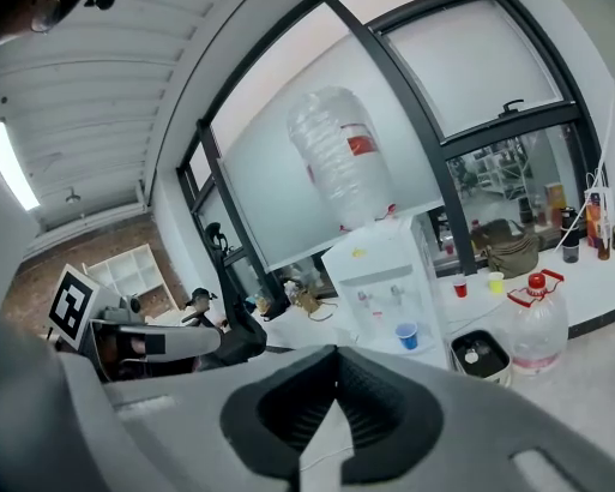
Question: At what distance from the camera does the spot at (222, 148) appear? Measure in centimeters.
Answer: 179.5 centimetres.

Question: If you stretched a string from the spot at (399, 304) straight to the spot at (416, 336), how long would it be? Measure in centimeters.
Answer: 12.1 centimetres.

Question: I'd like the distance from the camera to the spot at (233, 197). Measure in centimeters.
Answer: 181.5 centimetres.

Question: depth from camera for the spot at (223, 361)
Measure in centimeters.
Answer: 89.0 centimetres.

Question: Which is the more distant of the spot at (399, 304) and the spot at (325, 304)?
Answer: The spot at (325, 304).

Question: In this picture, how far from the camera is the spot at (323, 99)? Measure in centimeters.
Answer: 46.2 centimetres.

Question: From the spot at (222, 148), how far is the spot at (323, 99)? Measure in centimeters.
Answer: 175.7 centimetres.

